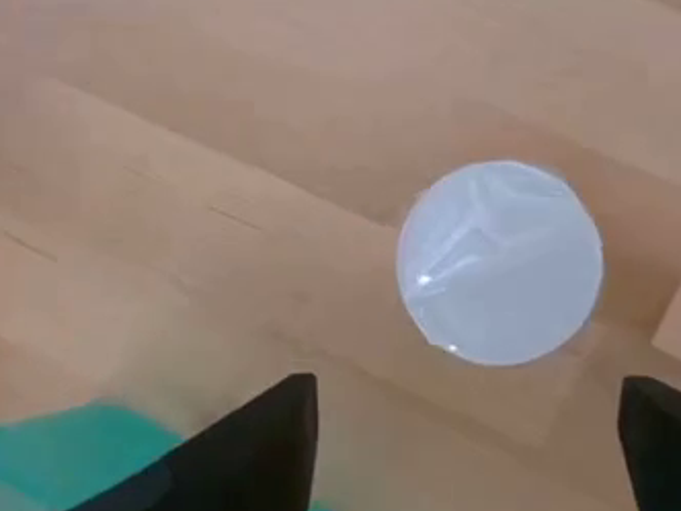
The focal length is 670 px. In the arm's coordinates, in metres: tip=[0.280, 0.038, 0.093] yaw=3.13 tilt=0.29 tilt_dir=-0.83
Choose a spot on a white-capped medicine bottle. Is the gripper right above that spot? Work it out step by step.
White-capped medicine bottle: at (499, 261)
Going straight down, the gripper lands at: (498, 342)
Error right in the image ≈ -0.001 m
Error up in the image ≈ 0.018 m
Image right, in the arm's axes = (cos(yaw), sin(yaw)) = (cos(3.13), sin(3.13)) = (-1.000, 0.012)
Image up, in the arm's axes = (-sin(yaw), cos(yaw)) = (-0.012, -1.000)
Move = error right * image right + error up * image up = -0.001 * (-1.000, 0.012) + 0.018 * (-0.012, -1.000) = (0.001, -0.018) m
Goal = tip + move = (0.280, 0.038) + (0.001, -0.018) = (0.281, 0.020) m
Length of the move = sqrt(0.001^2 + (-0.018)^2) = 0.018 m
Lined up (within 0.02 m)? 0.018 < 0.02, so yes
